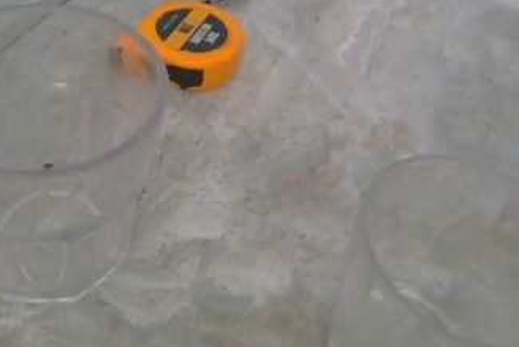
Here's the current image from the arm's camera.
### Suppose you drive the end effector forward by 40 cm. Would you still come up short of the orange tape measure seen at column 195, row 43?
No

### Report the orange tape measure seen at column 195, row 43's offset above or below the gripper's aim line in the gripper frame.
Down 6.2 cm

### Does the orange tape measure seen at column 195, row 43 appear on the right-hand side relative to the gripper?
No

